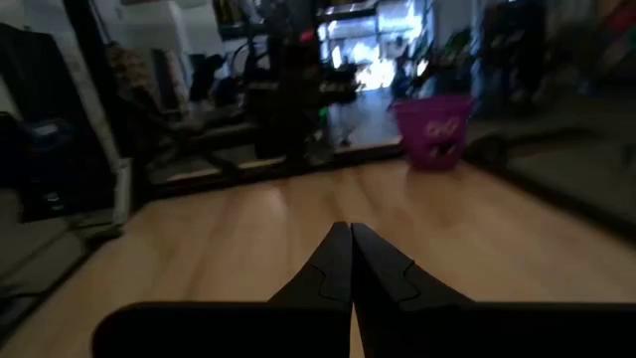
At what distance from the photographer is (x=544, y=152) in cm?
293.3

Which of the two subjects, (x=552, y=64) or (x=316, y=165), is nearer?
(x=316, y=165)

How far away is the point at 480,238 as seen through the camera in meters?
0.42

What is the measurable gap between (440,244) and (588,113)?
15.420 feet

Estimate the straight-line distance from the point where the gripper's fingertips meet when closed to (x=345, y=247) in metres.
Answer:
0.03

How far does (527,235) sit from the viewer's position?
1.342 ft

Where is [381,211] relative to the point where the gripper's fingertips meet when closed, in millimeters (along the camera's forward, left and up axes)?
(420, -88, -30)

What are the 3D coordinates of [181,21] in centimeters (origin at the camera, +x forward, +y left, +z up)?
(494.2, 214.1, 246.7)

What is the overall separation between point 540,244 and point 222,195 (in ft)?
1.92

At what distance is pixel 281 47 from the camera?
0.60 meters

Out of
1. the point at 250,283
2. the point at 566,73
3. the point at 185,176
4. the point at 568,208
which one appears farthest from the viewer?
the point at 566,73

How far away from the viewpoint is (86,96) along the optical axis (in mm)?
3495

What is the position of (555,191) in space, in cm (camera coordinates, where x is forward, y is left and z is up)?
(48.2, -35.2, -1.4)

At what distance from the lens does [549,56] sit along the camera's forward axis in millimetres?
4493

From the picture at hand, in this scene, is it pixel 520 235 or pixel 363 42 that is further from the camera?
pixel 363 42

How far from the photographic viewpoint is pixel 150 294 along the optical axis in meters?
0.41

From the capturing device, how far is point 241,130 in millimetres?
1108

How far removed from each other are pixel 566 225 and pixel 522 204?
72 millimetres

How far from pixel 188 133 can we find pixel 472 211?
3.076ft

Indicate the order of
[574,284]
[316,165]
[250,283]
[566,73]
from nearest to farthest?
[574,284]
[250,283]
[316,165]
[566,73]

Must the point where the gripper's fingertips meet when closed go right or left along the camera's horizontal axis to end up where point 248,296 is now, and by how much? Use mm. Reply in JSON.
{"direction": "left", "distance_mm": 94}

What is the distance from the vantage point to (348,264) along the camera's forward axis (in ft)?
0.24

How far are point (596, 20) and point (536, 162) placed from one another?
2796mm

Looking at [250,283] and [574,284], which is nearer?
[574,284]

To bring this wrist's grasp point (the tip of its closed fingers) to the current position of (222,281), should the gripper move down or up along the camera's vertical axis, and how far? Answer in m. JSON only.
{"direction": "down", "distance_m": 0.109}

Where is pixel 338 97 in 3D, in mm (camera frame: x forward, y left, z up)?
(586, -32, 152)

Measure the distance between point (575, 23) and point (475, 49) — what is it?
1.21 metres
